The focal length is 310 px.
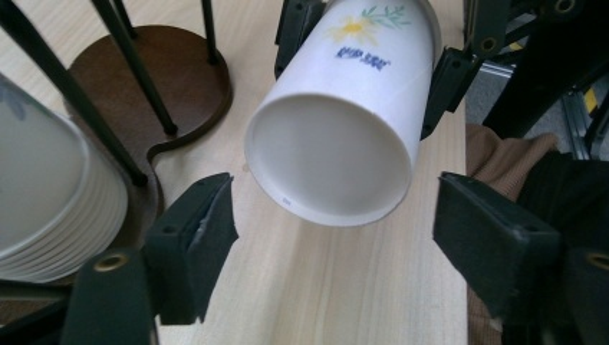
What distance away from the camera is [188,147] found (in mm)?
206

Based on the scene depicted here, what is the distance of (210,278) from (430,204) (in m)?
0.168

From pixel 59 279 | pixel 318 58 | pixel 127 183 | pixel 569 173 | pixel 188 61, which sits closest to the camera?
pixel 318 58

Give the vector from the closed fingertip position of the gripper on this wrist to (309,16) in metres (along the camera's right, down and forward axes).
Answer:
(-0.008, -0.071, 0.012)

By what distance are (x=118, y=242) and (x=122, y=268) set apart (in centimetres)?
12.0

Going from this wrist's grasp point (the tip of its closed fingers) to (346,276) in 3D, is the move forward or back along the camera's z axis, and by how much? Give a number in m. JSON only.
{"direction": "forward", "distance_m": 0.068}

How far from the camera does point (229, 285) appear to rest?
17.1cm

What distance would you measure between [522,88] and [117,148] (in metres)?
0.453

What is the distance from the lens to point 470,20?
4.37 inches

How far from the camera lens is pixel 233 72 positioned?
23.9 centimetres

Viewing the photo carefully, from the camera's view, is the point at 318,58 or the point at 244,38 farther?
the point at 244,38

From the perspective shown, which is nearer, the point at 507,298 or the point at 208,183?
the point at 507,298

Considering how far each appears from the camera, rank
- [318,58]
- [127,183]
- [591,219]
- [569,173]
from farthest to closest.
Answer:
1. [569,173]
2. [591,219]
3. [127,183]
4. [318,58]

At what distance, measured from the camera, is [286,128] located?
0.093m

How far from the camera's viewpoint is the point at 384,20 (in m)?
0.104

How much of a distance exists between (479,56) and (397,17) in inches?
1.33

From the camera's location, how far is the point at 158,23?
0.254 metres

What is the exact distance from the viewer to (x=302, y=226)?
0.192 m

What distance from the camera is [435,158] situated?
226 mm

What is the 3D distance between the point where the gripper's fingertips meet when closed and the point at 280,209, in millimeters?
86

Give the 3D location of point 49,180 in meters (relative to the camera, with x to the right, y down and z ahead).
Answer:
(-0.095, 0.003, 0.115)

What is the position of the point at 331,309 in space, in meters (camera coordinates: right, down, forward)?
(0.015, 0.076, 0.172)

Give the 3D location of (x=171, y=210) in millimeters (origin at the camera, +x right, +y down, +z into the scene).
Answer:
(-33, 9, 77)

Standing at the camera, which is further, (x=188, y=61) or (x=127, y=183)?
(x=188, y=61)

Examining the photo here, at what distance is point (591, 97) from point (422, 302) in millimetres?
1657

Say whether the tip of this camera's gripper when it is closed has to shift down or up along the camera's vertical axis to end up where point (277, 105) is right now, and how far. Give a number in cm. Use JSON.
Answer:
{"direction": "up", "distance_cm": 2.6}

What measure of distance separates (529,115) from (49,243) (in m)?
0.517
